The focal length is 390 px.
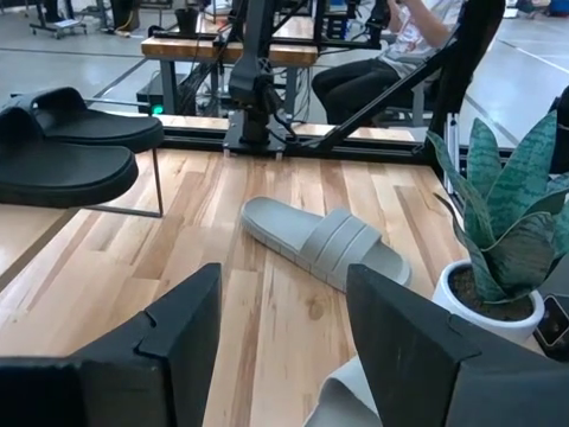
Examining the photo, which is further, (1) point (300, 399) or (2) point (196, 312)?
(1) point (300, 399)

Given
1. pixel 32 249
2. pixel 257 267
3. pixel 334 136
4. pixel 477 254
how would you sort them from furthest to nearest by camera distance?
pixel 334 136 > pixel 257 267 > pixel 477 254 > pixel 32 249

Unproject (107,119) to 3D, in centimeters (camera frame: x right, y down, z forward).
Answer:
(-21.9, -11.6, 45.8)

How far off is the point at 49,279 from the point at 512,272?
517 mm

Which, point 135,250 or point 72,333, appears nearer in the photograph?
point 72,333

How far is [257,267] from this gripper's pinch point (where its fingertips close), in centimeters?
41.7

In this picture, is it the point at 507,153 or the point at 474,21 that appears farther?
the point at 507,153

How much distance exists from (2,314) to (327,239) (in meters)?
0.40

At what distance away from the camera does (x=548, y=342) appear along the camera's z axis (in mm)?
431

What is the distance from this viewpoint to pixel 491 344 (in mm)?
64

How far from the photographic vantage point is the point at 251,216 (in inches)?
22.32

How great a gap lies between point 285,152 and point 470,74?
36.4 centimetres

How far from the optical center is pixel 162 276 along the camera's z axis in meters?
0.49

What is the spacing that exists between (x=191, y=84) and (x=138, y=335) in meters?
2.13

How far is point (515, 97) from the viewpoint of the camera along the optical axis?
12.107 feet

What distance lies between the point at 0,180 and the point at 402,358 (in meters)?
0.39

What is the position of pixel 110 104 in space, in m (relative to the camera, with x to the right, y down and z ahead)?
(-1.421, -0.887, 3.039)

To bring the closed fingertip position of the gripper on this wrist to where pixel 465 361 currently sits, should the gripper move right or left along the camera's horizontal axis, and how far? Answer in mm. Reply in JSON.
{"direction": "right", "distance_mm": 25}

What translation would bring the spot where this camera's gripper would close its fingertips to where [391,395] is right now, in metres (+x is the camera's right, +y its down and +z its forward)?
(0.020, 0.017, -0.030)

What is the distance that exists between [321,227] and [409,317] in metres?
0.43

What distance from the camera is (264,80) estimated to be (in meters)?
0.70

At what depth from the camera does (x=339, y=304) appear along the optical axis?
1.579 feet

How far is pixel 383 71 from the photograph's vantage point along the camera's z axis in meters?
1.97

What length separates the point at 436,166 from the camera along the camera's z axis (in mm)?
794

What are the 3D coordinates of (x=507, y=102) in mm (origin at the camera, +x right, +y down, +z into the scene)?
(1998, -995, 3589)

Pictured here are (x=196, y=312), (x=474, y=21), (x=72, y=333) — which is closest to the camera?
(x=196, y=312)

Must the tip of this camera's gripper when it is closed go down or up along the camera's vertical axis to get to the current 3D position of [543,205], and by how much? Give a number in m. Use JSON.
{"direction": "up", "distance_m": 0.026}
